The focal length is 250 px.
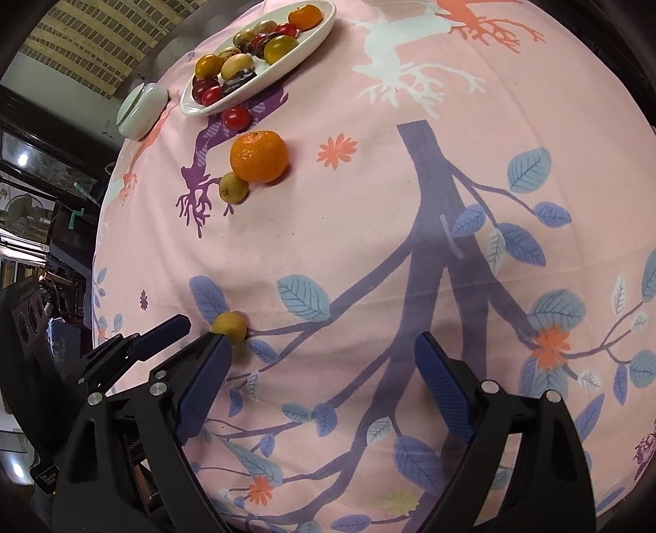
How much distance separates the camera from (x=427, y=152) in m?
0.149

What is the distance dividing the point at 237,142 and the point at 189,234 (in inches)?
4.63

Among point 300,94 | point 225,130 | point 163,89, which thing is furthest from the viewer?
point 163,89

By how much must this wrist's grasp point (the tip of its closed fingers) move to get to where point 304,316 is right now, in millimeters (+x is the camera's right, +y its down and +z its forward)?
(-15, -4, 38)

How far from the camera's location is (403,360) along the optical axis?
0.135 m

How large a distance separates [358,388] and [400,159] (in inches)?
5.98

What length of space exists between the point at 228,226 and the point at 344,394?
168mm

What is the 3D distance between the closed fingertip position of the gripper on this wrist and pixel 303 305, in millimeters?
44

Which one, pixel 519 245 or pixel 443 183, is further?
pixel 443 183

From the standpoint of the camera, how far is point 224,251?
0.687ft

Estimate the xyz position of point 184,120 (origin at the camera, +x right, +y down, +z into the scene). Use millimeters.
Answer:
(-222, -233, 303)

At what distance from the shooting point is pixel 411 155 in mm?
153

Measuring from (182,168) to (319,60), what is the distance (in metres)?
0.212

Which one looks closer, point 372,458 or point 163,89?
point 372,458

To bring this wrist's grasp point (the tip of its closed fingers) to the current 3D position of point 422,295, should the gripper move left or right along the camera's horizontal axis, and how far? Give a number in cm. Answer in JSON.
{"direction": "right", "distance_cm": 5.5}

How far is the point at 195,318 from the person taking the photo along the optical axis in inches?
8.41

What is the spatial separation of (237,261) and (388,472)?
197 mm

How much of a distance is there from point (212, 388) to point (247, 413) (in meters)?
0.104

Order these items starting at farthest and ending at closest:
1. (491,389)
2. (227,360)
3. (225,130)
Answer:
1. (225,130)
2. (227,360)
3. (491,389)

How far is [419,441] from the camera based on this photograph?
0.119 meters

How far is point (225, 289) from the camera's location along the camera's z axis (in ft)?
0.660

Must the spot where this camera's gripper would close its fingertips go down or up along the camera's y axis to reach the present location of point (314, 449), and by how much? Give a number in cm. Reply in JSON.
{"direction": "down", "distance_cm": 9.0}

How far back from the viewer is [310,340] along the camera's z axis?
0.530ft

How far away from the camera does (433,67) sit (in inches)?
5.89

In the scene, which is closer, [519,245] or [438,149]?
[519,245]

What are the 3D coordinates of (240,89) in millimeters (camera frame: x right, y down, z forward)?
(-85, -180, 198)

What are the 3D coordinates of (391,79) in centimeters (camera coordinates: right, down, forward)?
(5.7, -16.3, 16.8)
